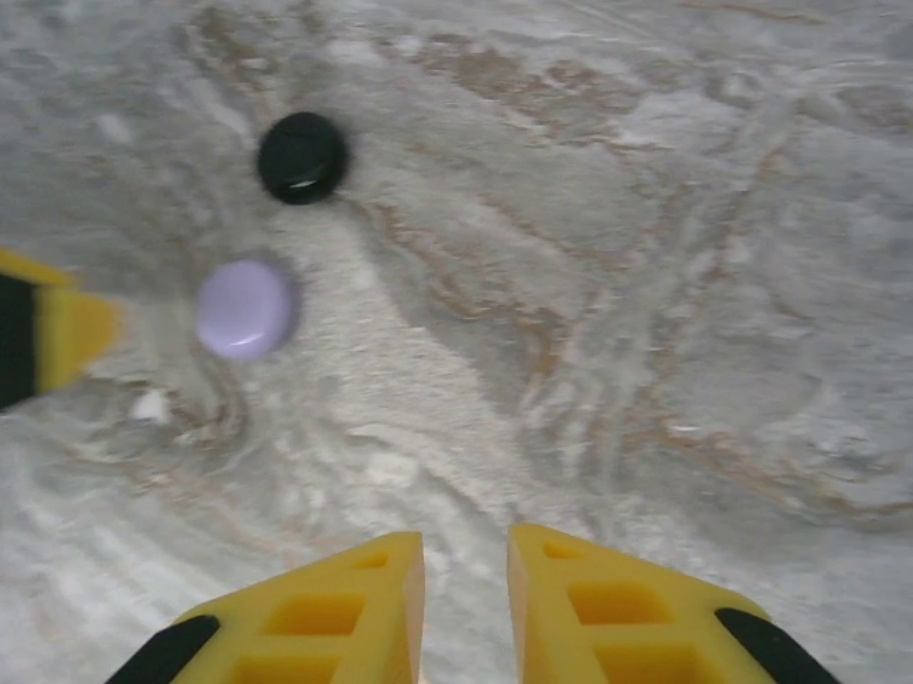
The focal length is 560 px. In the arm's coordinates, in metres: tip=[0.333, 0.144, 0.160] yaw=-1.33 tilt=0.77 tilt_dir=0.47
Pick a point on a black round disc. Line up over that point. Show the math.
Black round disc: at (303, 157)
Spot straight below the gripper: (542, 528)
Offset right in the picture: about -0.105 m
Offset up in the picture: about 0.177 m
Picture right, in the arm's axes = (cos(yaw), sin(yaw)) = (cos(-1.33), sin(-1.33)) = (0.238, -0.971)
Picture up, in the arm's axes = (-sin(yaw), cos(yaw)) = (0.971, 0.238)
Move = offset right * picture right + offset up * picture up = -0.105 * (0.238, -0.971) + 0.177 * (0.971, 0.238) = (0.147, 0.144) m
New position = tip + move = (0.333, 0.144) + (0.147, 0.144) = (0.480, 0.288) m
Length of the move = sqrt(0.147^2 + 0.144^2) = 0.206 m
Lined up to begin with (within 0.02 m)? 0.206 >= 0.02, so no
